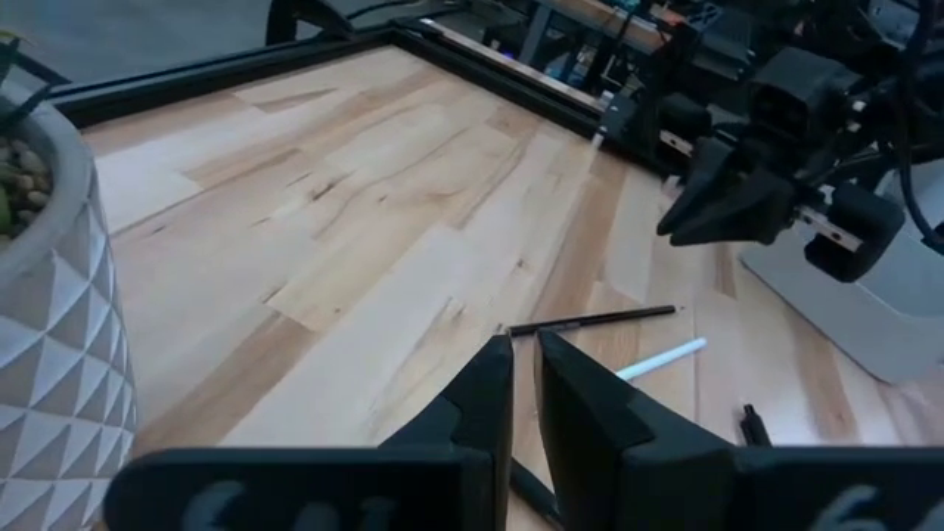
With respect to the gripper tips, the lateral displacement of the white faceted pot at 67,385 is 11 centimetres to the left.
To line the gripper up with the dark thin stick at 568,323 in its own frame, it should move 5 centimetres to the right and 9 centimetres down.
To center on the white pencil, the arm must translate right.
